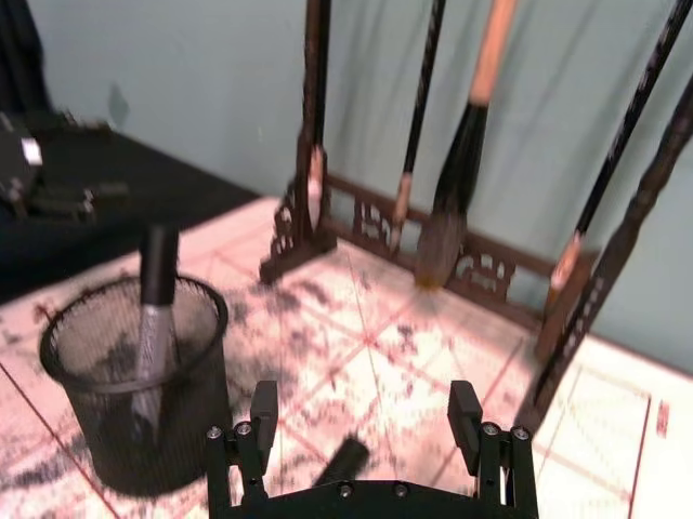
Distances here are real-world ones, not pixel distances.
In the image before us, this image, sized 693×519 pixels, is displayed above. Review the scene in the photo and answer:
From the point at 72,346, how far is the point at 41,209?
12.1cm

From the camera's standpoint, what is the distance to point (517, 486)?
0.127 meters

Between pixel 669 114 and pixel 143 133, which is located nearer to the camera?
pixel 669 114

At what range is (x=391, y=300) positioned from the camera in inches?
15.83

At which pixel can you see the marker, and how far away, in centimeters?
(155, 297), 23.5 centimeters

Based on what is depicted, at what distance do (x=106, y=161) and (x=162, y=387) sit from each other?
549 millimetres

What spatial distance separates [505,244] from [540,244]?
0.112 m

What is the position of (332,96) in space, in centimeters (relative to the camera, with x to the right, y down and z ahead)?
(-1.2, -17.5, 45.6)

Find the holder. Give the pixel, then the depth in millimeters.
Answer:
(195, 394), 220 millimeters

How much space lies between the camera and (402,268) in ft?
1.182

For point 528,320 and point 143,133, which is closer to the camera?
point 528,320

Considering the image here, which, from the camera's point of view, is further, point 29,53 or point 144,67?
point 29,53

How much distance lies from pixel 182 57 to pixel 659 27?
20.93 inches

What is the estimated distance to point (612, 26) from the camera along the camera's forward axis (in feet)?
0.974

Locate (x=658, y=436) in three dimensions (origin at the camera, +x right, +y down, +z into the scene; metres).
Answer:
(0.219, 0.123, 0.294)

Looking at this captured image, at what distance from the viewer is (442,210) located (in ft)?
0.925

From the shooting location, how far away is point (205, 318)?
0.828ft

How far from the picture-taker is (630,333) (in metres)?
0.370

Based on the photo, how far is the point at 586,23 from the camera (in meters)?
0.305
